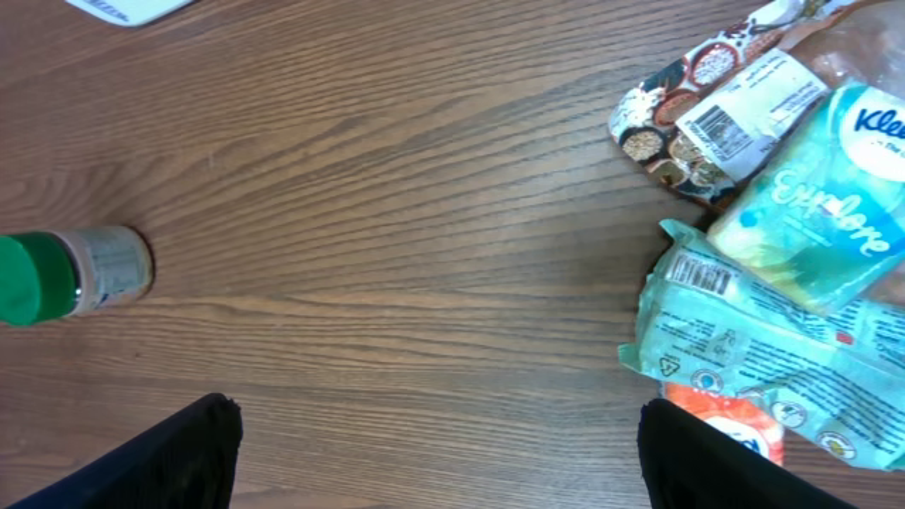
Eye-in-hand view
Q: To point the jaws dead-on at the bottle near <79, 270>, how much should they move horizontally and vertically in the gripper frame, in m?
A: Left: 0.272 m, down: 0.079 m.
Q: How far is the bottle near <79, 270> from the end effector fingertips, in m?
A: 0.362 m.
